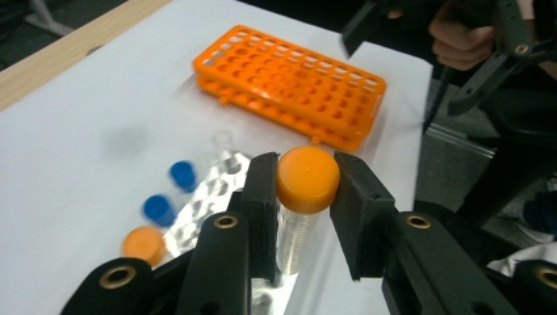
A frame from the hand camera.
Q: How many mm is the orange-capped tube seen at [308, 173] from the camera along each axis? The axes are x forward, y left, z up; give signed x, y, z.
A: (94, -10, -5)
